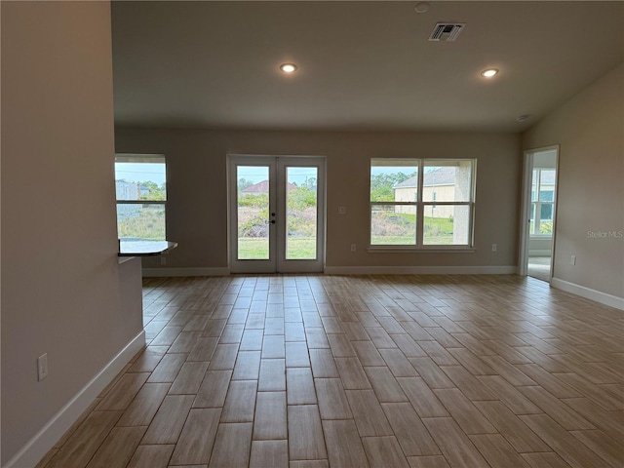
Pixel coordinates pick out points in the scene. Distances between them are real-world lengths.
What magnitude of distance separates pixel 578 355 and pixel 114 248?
3.63m

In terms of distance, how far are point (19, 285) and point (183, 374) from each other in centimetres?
126

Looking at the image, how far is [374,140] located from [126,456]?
17.0ft

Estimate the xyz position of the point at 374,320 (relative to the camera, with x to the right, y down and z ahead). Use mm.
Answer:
(648, 889, 3559)

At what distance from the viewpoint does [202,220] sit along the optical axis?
5551 mm

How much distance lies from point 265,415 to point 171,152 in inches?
181

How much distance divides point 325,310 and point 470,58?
10.4ft

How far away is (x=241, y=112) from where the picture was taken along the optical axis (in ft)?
16.0

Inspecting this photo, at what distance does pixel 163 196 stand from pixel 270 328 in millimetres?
3310

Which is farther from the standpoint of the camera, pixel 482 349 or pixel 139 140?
pixel 139 140

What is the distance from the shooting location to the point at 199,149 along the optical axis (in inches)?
216

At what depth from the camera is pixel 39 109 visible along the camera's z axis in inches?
63.6

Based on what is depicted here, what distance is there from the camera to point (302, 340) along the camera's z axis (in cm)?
301

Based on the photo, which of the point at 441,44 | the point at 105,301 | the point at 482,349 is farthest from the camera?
the point at 441,44

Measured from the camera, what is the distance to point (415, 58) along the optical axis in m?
3.73

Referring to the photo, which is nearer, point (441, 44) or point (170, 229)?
point (441, 44)

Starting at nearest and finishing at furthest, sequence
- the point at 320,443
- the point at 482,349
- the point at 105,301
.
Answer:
the point at 320,443 → the point at 105,301 → the point at 482,349

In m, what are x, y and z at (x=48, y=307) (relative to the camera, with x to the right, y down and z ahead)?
(-1.29, 0.36, 1.69)

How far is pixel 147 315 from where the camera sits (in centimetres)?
369

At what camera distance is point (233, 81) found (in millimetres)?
4090

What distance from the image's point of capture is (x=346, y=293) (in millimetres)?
4586

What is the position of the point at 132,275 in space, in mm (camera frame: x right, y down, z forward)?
(-1426, 329, 2738)

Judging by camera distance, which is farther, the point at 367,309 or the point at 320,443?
the point at 367,309
